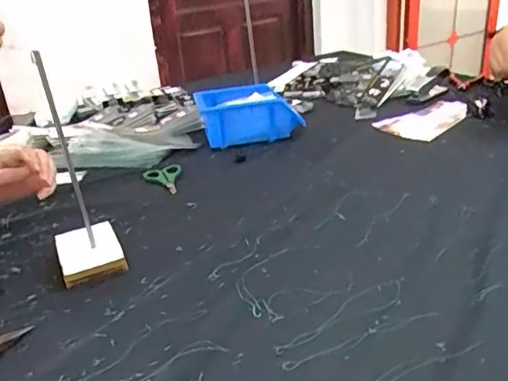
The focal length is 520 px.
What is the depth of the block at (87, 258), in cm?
62.1
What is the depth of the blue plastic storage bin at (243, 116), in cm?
95.7
